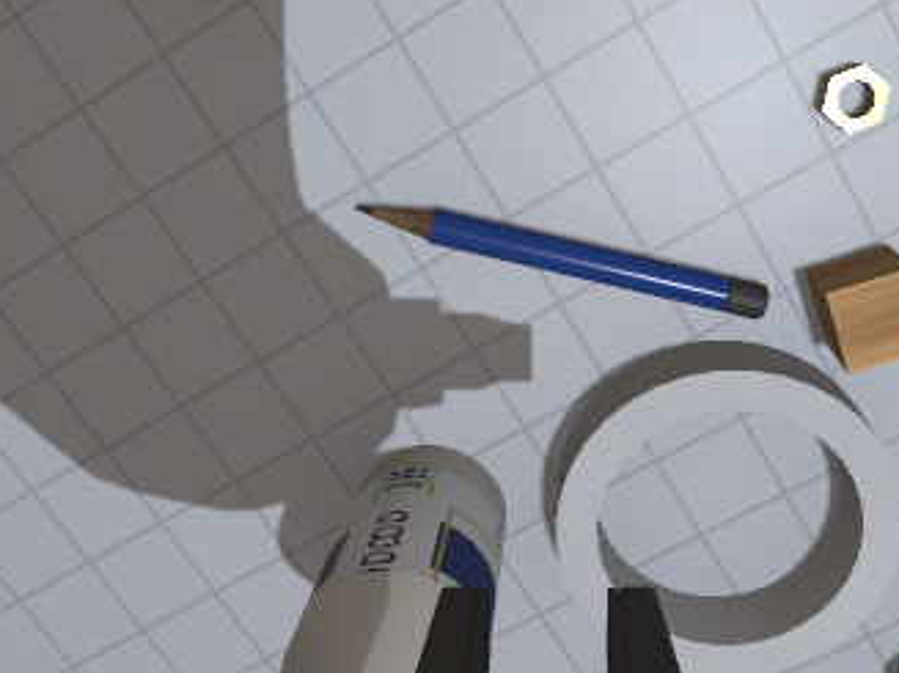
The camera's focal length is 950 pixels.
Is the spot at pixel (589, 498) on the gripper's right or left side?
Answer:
right
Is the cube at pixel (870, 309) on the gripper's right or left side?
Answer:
right
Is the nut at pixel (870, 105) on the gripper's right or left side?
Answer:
right
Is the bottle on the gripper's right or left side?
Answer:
left
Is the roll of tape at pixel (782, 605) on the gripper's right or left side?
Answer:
right
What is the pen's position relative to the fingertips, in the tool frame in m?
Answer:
0.01 right, 0.03 up, 0.12 forward
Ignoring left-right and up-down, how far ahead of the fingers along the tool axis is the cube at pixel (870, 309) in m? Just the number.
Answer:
0.11
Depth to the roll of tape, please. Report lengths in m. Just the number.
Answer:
0.29
